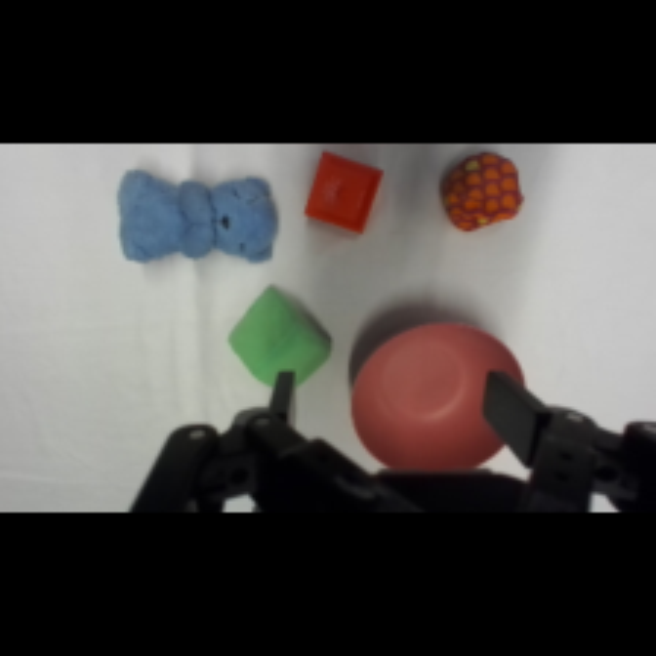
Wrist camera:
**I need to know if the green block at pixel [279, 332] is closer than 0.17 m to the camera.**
nope

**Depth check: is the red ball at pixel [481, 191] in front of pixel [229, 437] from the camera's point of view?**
nope

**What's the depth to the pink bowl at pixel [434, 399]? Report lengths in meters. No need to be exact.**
Looking through the camera, the pink bowl at pixel [434, 399] is about 0.41 m away.

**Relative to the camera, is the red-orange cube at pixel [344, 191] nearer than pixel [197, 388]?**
yep

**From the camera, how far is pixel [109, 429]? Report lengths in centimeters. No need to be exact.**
From where the picture was taken, pixel [109, 429] is about 44 cm away.

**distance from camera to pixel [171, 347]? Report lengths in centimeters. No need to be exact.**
Relative to the camera, pixel [171, 347] sits at a depth of 41 cm.

